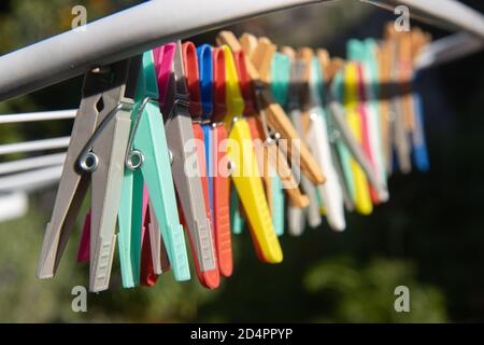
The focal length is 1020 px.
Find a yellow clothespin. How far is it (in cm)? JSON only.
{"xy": [248, 168], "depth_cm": 34.9}
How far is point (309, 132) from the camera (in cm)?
40.9
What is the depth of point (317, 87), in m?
0.42
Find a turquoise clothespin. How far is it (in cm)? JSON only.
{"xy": [156, 182], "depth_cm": 31.0}
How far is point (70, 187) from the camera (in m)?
0.31
